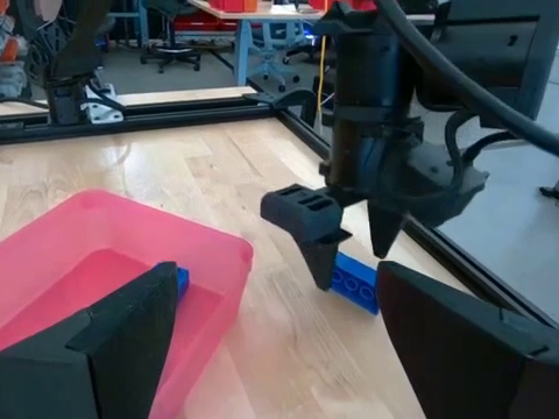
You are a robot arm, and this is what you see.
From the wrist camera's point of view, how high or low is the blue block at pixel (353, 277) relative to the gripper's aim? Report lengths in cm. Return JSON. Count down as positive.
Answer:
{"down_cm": 12.1}
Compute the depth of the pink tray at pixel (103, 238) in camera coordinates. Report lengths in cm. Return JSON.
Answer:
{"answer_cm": 38.3}
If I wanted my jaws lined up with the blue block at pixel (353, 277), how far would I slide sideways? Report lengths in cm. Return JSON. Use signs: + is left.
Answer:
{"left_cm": -9.2}
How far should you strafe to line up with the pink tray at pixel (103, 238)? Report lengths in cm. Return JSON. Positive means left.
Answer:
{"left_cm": 15.1}
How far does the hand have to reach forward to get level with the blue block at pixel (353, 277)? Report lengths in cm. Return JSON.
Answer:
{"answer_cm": 20.5}
